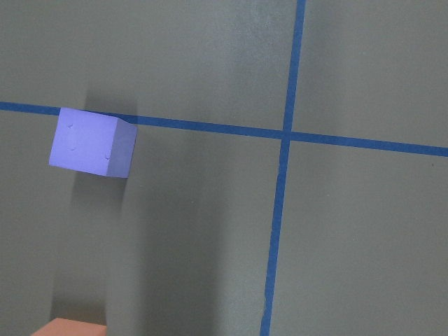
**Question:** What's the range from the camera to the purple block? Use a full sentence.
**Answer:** The camera is separated from the purple block by 32.4cm.

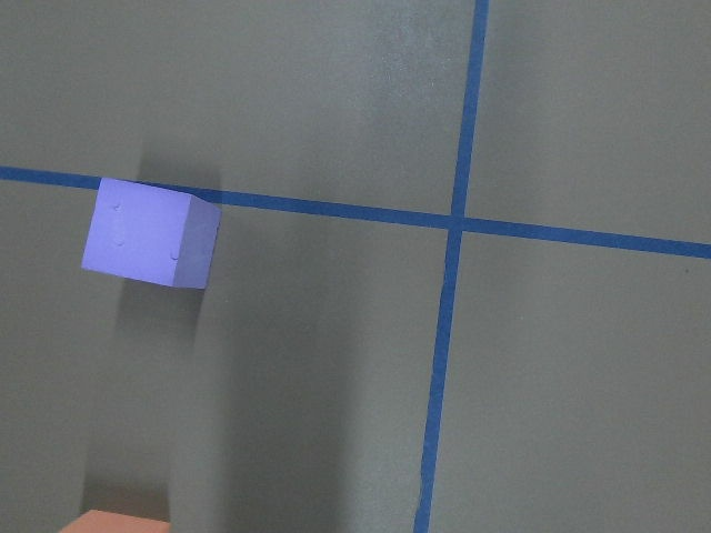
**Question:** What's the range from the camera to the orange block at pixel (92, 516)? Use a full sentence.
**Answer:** The camera is separated from the orange block at pixel (92, 516) by 36.3cm.

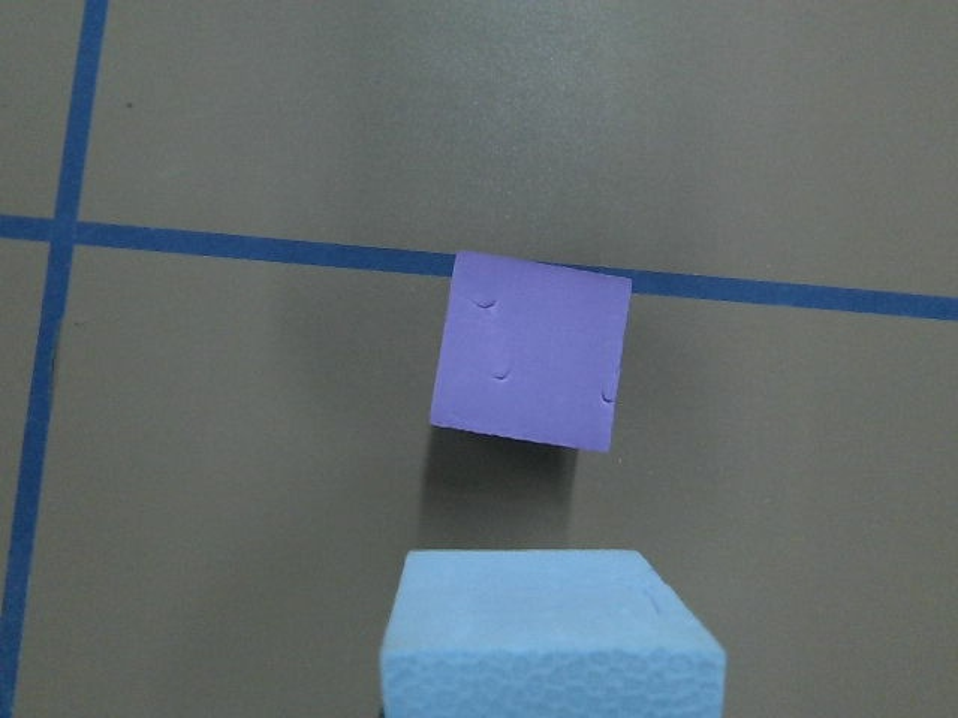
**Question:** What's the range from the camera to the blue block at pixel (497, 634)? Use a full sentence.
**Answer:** The camera is separated from the blue block at pixel (497, 634) by 12.1cm.

